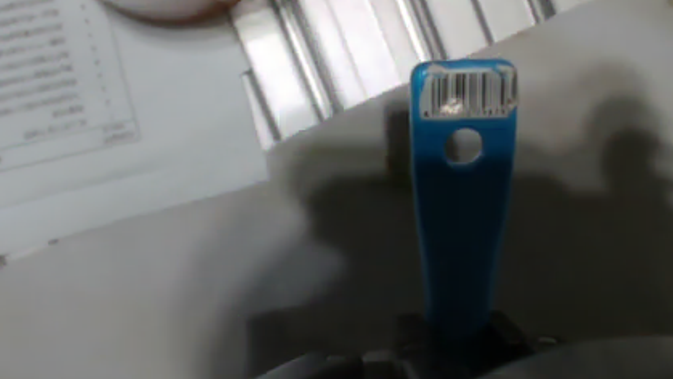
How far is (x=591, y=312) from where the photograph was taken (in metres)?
0.287

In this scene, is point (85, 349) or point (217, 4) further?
point (85, 349)

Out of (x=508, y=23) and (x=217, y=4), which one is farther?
(x=508, y=23)

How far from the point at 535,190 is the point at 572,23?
65mm

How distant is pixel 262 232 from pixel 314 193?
0.079 ft

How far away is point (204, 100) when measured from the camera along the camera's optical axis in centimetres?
26.6

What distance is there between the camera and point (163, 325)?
10.74 inches

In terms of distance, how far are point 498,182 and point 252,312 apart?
0.521ft

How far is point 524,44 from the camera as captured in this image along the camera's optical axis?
0.905 ft

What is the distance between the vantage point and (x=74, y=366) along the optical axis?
271mm

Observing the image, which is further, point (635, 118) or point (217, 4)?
point (635, 118)

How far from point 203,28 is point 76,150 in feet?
0.210

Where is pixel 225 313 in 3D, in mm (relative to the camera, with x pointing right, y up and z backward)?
(-42, -47, -275)

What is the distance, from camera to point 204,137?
0.267 metres

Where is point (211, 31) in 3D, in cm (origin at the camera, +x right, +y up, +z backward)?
(-4.6, 5.8, -26.4)

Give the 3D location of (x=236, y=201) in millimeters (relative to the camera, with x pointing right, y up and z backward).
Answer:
(-37, -4, -271)

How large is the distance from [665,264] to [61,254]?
230 mm

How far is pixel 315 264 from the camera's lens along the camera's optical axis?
0.906 feet

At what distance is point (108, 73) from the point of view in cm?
26.2

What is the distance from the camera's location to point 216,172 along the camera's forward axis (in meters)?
0.269

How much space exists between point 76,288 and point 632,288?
21.2cm
